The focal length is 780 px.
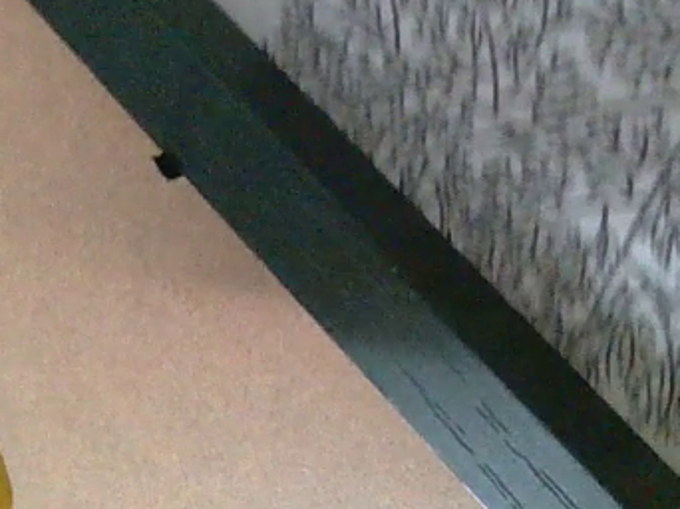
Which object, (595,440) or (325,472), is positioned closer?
(595,440)

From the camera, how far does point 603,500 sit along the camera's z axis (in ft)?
0.300

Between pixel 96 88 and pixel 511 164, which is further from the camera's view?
pixel 96 88

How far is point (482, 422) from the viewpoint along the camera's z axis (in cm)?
9.5

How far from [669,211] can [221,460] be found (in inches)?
3.29

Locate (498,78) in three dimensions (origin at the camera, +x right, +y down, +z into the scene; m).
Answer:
(0.020, -0.022, 0.096)

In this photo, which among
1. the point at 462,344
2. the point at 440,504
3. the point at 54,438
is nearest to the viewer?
the point at 462,344

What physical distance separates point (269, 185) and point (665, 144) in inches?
1.92

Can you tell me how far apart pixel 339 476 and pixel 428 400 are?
0.033 metres

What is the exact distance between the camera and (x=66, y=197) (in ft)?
0.448

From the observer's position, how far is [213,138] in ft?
0.334

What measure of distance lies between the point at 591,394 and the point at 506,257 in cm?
2.0

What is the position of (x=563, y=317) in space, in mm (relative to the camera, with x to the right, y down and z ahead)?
(29, 8, 101)

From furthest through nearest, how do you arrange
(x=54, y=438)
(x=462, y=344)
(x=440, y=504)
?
(x=54, y=438), (x=440, y=504), (x=462, y=344)

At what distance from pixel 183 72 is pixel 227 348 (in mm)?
48

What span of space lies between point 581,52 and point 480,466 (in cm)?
5.2

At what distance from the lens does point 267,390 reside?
0.127 meters

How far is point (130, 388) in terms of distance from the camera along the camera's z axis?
141 mm

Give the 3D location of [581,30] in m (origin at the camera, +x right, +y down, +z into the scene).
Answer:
(0.029, -0.027, 0.090)

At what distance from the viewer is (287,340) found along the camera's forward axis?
0.122 m

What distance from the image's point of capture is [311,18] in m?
0.107

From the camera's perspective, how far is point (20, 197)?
142 mm

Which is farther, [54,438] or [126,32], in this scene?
[54,438]
